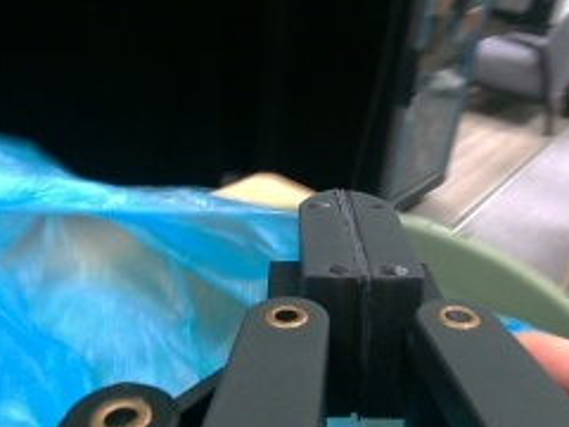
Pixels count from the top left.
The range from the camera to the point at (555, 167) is 259 cm.
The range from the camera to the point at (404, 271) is 8 cm.
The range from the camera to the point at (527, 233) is 198 cm.
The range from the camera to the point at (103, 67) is 122 cm.
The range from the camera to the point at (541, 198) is 225 cm.
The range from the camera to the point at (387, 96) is 148 cm.
